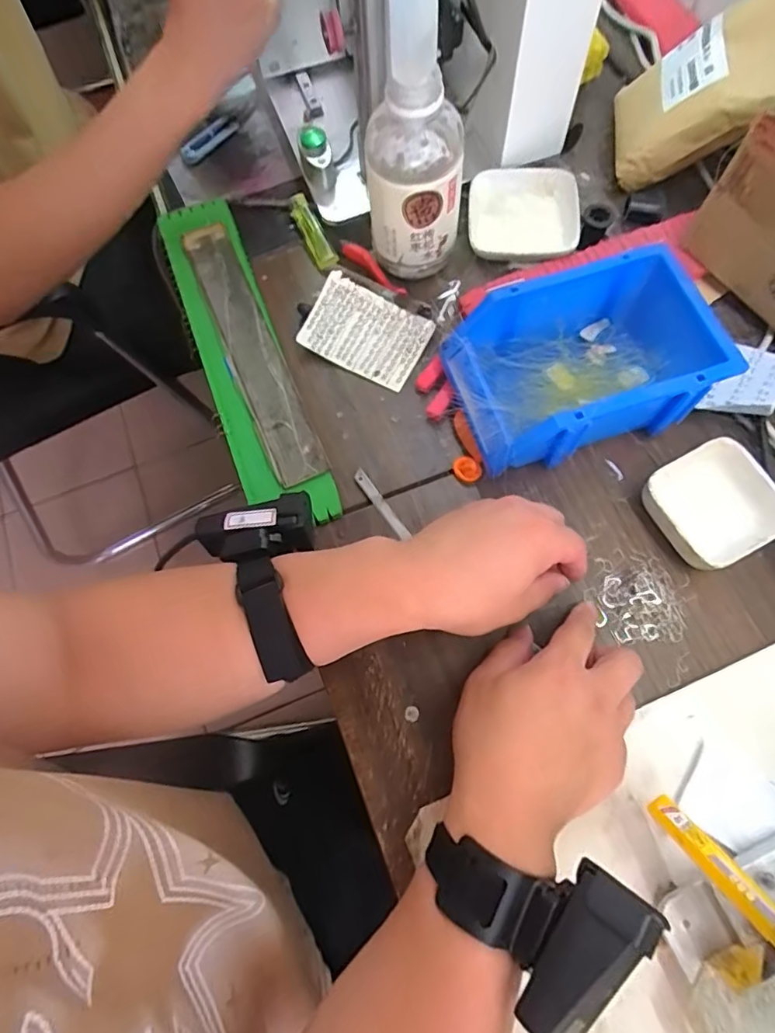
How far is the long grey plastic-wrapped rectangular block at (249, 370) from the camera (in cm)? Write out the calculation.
Opposite edges: (197, 229), (305, 482)
Actual span ≈ 24.0 cm
Apparent span = sqrt((305 - 197)^2 + (482 - 229)^2) = 275 px
Focal length ≈ 530 px
Distance = focal length * actual span / apparent span = 530 * 24.0 / 275 = 46.3 cm
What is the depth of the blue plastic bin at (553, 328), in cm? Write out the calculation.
Opposite edges: (459, 404), (721, 324)
Actual span ≈ 21.3 cm
Apparent span = sqrt((721 - 459)^2 + (404 - 324)^2) = 274 px
Distance = focal length * actual span / apparent span = 530 * 21.3 / 274 = 41.2 cm
